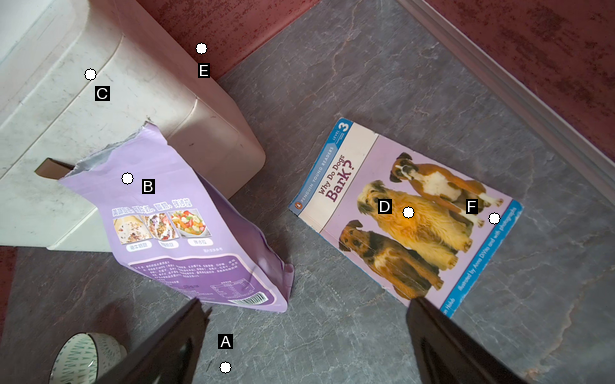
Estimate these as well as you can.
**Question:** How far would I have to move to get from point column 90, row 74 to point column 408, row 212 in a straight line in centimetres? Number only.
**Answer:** 33.3

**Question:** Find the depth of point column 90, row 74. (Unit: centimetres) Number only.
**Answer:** 17.4

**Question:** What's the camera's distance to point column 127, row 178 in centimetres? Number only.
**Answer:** 19.2

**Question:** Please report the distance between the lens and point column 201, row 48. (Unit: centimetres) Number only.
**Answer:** 45.9

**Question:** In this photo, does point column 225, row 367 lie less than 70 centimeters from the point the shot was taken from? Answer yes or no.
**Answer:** yes

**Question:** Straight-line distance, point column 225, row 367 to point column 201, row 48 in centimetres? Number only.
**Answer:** 54.6

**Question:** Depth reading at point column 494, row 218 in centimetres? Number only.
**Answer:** 22.5

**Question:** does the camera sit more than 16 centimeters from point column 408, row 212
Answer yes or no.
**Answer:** yes

